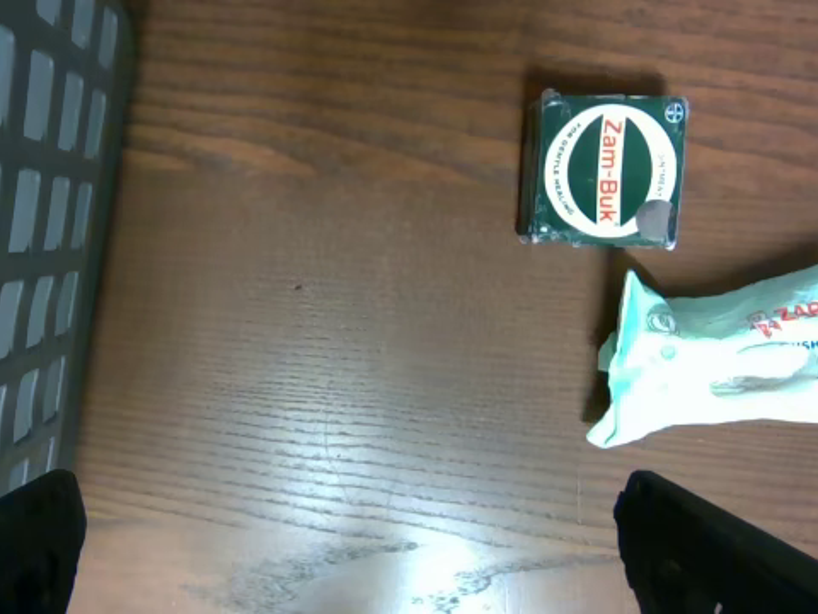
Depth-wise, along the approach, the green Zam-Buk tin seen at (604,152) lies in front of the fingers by 16.8 cm.
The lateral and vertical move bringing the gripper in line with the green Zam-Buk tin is 11.0 cm to the right and 2.9 cm up.
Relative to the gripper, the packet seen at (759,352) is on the right.
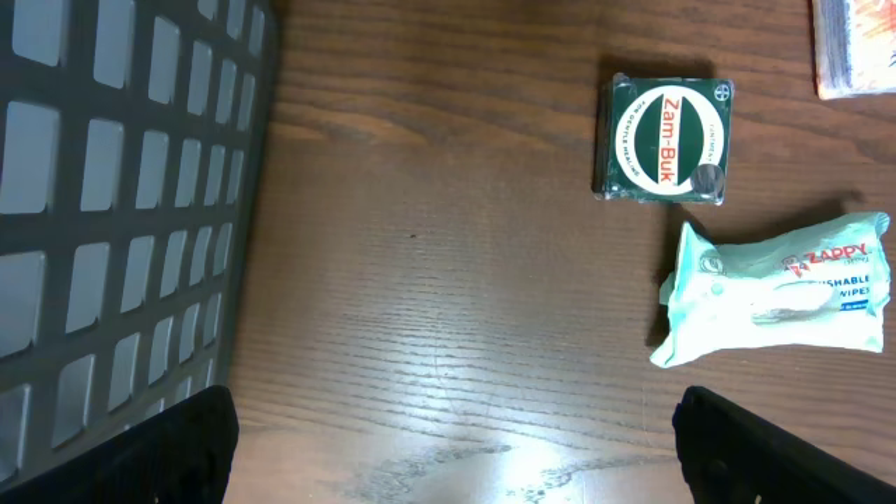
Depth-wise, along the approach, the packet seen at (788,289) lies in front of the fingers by 12.4 cm.
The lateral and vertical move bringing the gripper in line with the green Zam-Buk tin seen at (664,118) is 10.9 cm to the right and 3.2 cm up.
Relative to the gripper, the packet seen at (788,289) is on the right.
